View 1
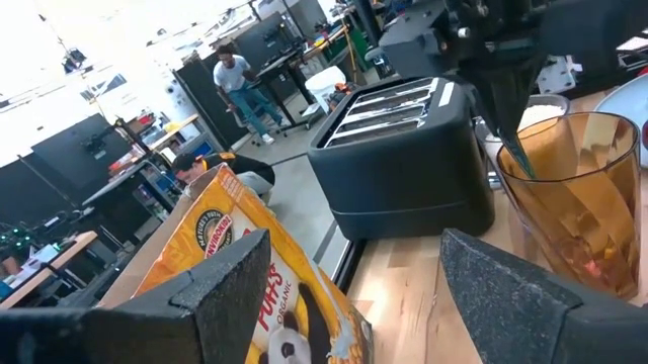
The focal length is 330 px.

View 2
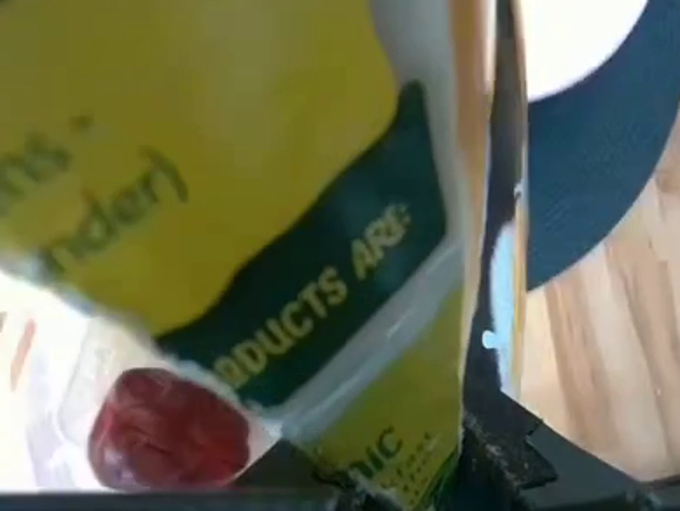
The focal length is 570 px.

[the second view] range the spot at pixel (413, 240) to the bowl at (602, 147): 14.4 in
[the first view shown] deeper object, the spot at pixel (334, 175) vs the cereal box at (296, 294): The spot at pixel (334, 175)
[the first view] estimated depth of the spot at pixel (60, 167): 98.8 in
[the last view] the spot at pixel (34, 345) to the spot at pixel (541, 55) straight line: 14.2 in
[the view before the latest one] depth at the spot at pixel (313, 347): 11.1 in
